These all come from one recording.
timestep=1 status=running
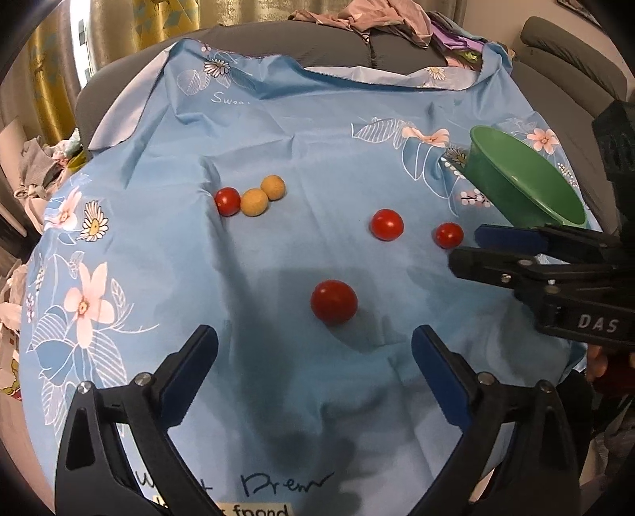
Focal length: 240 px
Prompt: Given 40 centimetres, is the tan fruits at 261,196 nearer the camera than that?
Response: yes

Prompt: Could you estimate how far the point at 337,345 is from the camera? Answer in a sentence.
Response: The point at 337,345 sits about 16.2 centimetres away.

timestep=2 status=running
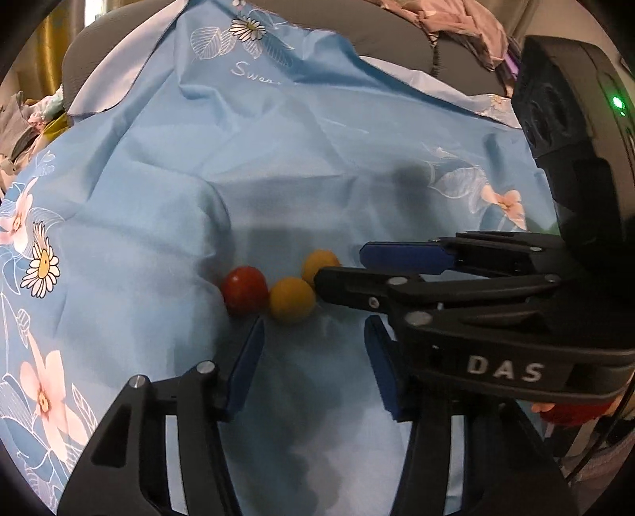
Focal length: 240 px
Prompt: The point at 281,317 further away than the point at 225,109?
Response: no

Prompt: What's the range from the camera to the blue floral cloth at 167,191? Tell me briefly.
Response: Depth: 13.3 centimetres.

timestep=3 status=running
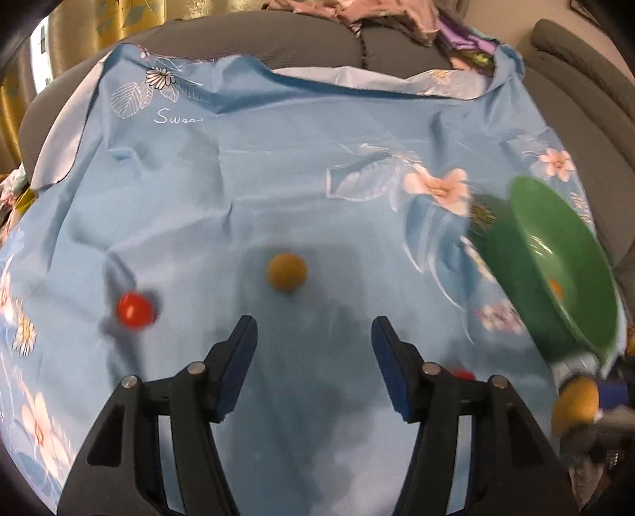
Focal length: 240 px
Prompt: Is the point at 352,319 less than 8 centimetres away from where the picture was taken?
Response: no

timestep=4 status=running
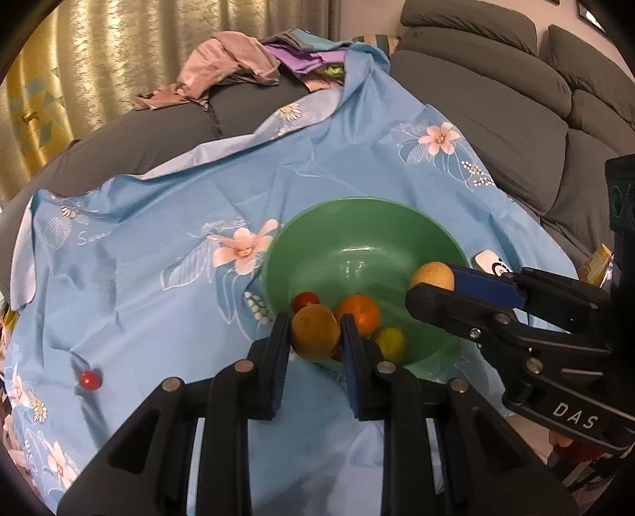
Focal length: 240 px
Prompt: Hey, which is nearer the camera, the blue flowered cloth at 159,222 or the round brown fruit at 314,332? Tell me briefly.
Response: The round brown fruit, by the look of it.

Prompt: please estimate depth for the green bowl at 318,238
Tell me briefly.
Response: Around 29.5 centimetres.

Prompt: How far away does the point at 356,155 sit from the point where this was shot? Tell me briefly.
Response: 55.1 centimetres or so.

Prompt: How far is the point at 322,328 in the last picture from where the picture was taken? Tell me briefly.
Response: About 10.6 centimetres from the camera.

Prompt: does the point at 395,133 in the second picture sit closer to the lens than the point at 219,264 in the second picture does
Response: no

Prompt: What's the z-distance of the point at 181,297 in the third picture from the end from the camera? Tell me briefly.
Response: 10.6 centimetres, roughly.

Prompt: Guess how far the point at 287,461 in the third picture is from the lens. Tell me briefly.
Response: Depth: 10.9 centimetres.

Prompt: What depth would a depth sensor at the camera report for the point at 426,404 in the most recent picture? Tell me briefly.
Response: Depth: 6.3 centimetres.

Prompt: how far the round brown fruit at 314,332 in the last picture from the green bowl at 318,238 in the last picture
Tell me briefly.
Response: Close to 19.9 centimetres.

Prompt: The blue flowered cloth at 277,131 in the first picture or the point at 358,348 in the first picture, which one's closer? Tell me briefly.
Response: Closer: the point at 358,348 in the first picture

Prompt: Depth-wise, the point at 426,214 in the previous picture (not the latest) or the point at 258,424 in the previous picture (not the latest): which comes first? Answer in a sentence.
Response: The closer one is the point at 258,424 in the previous picture (not the latest).

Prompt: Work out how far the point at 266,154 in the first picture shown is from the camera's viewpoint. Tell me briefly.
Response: Maybe 26.6 centimetres.

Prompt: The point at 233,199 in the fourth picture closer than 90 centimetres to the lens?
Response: yes

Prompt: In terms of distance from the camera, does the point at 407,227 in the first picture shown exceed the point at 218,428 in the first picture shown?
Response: yes

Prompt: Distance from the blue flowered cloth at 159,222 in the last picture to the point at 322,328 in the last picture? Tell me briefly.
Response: Best guess: 42.6 centimetres.

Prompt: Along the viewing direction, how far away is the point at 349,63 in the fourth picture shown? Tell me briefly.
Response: Estimated at 49.0 centimetres.

